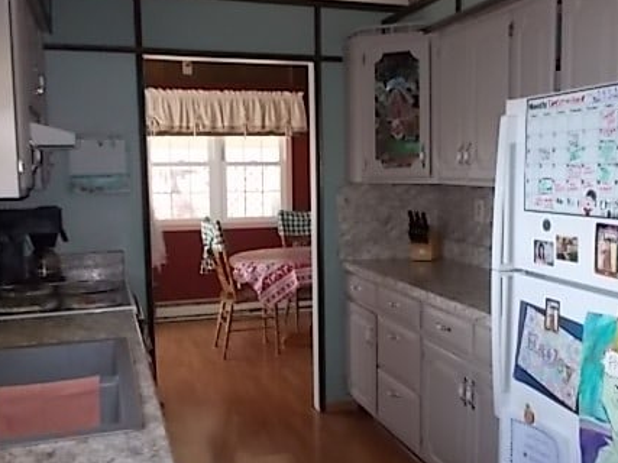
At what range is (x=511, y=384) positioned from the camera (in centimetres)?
196

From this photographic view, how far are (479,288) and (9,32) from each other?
80.1 inches

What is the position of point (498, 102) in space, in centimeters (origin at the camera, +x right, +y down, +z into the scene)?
(83, -56, 301)

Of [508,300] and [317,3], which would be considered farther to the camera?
[317,3]

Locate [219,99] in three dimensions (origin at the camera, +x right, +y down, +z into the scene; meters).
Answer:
(-0.85, -1.26, 6.80)

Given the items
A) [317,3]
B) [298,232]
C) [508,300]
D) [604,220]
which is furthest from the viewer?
[298,232]

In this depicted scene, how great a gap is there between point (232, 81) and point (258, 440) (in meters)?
4.01

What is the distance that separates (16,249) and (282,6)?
1.93 metres

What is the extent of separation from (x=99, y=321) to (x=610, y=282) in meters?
1.77

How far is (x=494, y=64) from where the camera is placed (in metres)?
3.04

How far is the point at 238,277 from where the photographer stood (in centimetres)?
560

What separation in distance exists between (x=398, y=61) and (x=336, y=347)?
67.5 inches

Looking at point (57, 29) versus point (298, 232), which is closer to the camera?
point (57, 29)

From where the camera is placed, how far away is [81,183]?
375cm

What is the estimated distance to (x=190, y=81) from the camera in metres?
6.74

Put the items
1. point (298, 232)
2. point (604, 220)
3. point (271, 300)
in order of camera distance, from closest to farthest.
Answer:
point (604, 220), point (271, 300), point (298, 232)

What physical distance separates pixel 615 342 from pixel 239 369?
3.92m

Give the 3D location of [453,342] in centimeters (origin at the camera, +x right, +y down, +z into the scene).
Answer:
(59, 45, 282)

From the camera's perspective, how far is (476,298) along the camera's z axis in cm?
278

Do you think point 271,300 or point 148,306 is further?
point 271,300

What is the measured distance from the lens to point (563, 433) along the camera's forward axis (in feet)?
5.67

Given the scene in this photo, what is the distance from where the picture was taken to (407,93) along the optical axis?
3.79 m

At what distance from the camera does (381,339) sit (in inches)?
143
